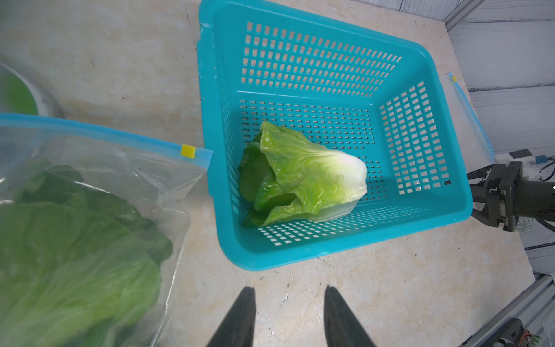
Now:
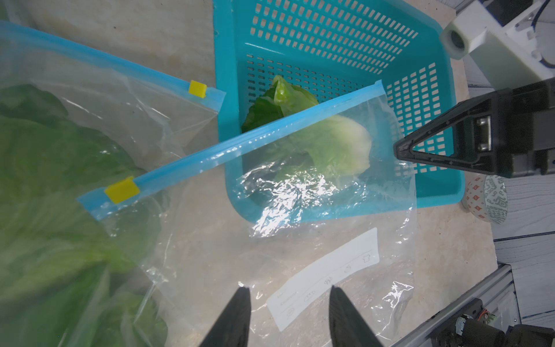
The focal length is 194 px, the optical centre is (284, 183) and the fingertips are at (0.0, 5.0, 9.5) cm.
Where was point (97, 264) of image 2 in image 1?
[103, 321]
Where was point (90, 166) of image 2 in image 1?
[96, 233]
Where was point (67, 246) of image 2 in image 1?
[75, 309]
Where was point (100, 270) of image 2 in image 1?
[105, 328]
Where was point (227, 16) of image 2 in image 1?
[211, 83]
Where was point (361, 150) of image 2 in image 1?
[354, 178]
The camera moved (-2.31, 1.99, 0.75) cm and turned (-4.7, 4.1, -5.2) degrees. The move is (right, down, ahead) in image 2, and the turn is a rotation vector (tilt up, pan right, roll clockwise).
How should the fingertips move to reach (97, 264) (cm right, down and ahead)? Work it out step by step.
In image 1: (103, 321)
Lens distortion: small, but non-square pixels can throw off triangulation
Depth by eye: about 13.6 cm
Right of the camera: about -13.2 cm
Down from the camera: about 5.3 cm
From the fingertips = (right, down, depth) - fingertips = (-13.2, 5.3, 13.6) - (0.0, 5.0, 9.5) = (-13.2, 0.3, 4.1) cm
Is that point where the fingertips would close? no
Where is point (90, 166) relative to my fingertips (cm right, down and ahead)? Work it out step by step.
In image 1: (96, 233)
Lens distortion: small, but non-square pixels can throw off triangulation
Depth by eye: about 13.3 cm
Right of the camera = (x - centre x) * depth / focal length = (90 - 284) * 13.3 / 194 = -13.3 cm
Down from the camera = (y - centre y) * depth / focal length = (166 - 183) * 13.3 / 194 = -1.2 cm
From the fingertips = (right, down, depth) - fingertips = (-13.3, -1.2, 13.3) - (0.0, 5.0, 9.5) = (-13.3, -6.2, 3.8) cm
Is that point where the fingertips would close? no
